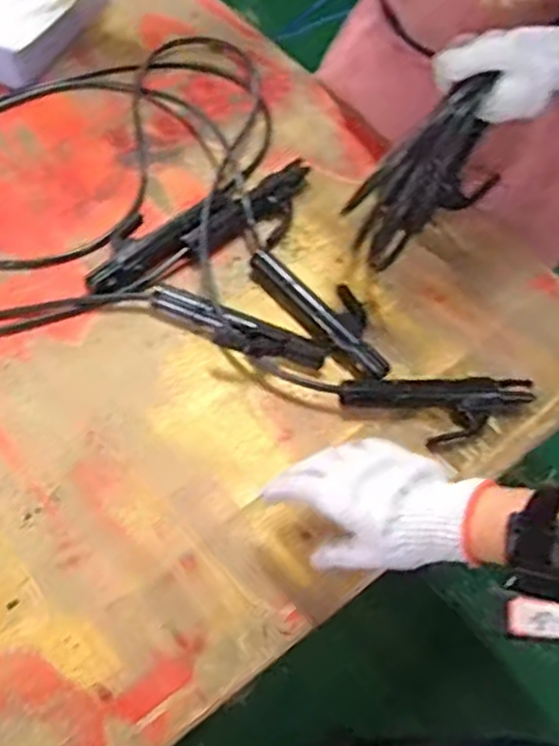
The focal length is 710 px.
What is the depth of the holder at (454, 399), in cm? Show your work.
Edge pixels: (340, 403), (535, 398)
Actual size ≈ 19.6 cm
Apparent size = sqrt((535 - 340)^2 + (403 - 398)^2) = 195 px
Depth = focal length * actual size / apparent size = 710 * 19.6 / 195 = 71.4 cm
